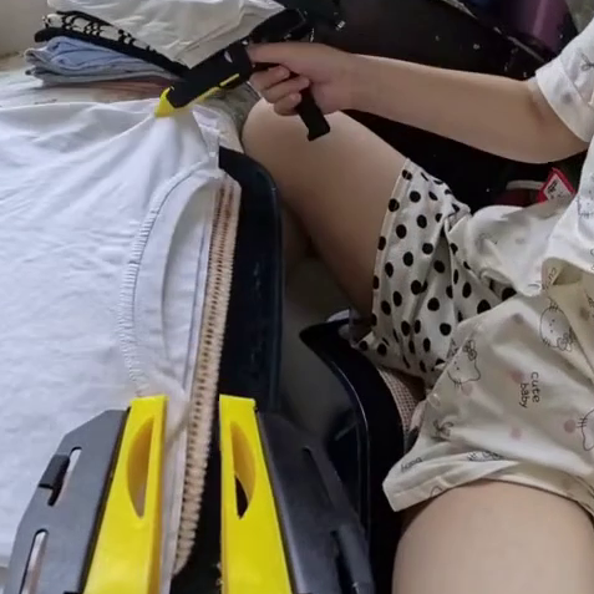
the surface at <8, 201> to the surface at <16, 235> dist (centimeters) = 8.3
more distant: the surface at <372, 285> or the surface at <16, 235> = surface at <372, 285>
range to the surface at <437, 318> (centimeters) = 51.4
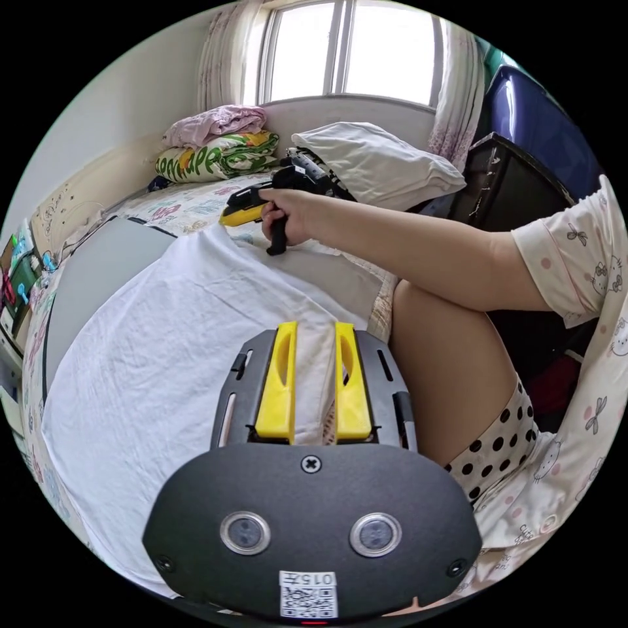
the surface at <284, 299> to the surface at <279, 156> dist (centimeters) = 206.0
more distant: the surface at <193, 429> or the surface at <284, 299> = surface at <284, 299>
range to the surface at <209, 262> (centimeters) = 34.5
